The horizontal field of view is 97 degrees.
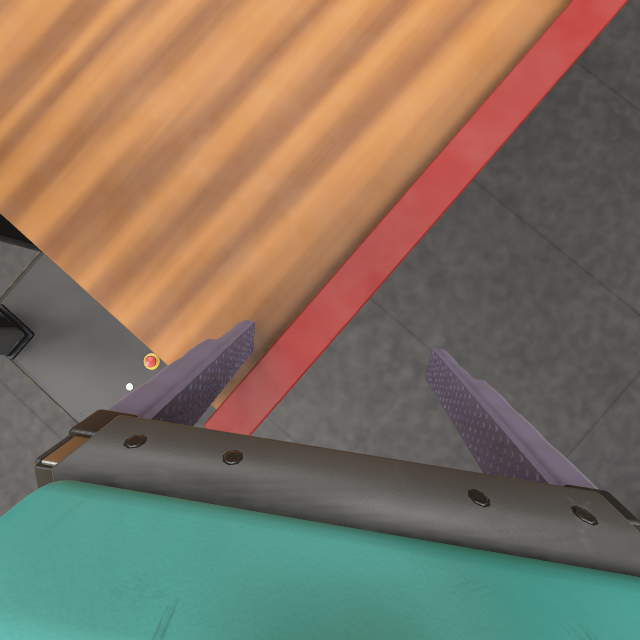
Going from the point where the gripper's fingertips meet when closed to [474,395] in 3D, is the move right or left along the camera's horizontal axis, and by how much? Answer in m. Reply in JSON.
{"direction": "right", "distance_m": 0.062}

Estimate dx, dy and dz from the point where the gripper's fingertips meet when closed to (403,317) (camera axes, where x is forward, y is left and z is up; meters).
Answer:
(0.858, -0.302, 0.031)

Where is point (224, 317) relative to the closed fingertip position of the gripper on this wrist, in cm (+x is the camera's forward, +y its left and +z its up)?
(2.0, 9.2, 2.4)

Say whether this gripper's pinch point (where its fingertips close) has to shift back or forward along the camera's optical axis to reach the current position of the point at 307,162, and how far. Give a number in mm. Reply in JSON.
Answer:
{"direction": "forward", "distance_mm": 22}

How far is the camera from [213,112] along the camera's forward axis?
0.763 feet

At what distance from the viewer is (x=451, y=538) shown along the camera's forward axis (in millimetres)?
56

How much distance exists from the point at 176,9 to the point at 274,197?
0.599 feet

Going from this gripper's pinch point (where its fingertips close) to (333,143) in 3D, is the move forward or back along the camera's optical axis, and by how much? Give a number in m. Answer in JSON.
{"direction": "forward", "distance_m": 0.022}

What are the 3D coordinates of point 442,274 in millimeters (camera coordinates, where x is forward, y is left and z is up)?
(1065, -465, 173)

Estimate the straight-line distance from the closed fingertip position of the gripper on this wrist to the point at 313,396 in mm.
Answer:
902

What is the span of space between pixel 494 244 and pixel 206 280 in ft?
3.78

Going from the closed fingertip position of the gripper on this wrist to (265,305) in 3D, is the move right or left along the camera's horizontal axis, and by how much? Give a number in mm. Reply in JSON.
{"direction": "left", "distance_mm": 59}

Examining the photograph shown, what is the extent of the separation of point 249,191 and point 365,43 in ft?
0.51

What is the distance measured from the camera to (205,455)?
0.07 metres

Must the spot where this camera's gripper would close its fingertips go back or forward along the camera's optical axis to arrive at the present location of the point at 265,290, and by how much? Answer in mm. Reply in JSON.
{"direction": "forward", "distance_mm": 20}

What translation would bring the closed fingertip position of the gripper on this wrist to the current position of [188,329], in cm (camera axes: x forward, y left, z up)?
(2.1, 12.2, 1.4)

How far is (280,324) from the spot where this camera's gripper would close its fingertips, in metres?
0.05

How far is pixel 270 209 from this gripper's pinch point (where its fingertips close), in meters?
0.13

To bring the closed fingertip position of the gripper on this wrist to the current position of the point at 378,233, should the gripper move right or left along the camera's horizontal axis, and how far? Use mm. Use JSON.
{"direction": "right", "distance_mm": 26}

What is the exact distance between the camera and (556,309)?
104.7 cm
